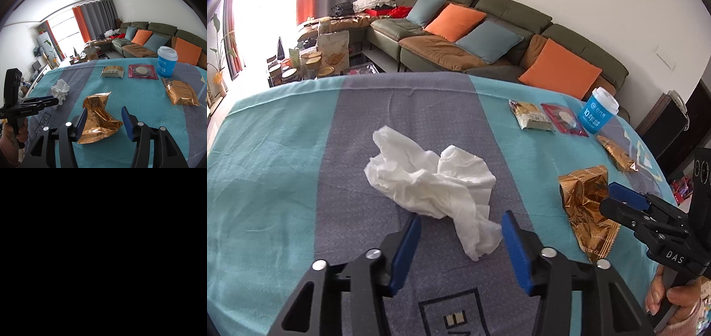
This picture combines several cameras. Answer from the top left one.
**What's the z-distance of the spot at column 141, row 37 from the camera?**
1185 millimeters

**What's the distance to the yellow snack packet @ column 112, row 71 from the camera position?**
218 millimeters

**Of the red packet @ column 142, row 71 and the white lid @ column 167, row 52, which one is farther from the camera?**
the red packet

**Say the depth of the spot at column 104, row 112.**
124 millimeters

**how far is it the red packet @ column 142, row 71 to the spot at column 53, row 60**
3430 millimeters

**What is the direct line distance between the yellow snack packet @ column 112, row 71 and the white lid @ column 167, row 52?**
161 millimeters

**What is the distance between the crumpled gold wrapper @ column 99, row 116 and the spot at column 76, row 40, measured point to point?**
3824 millimeters

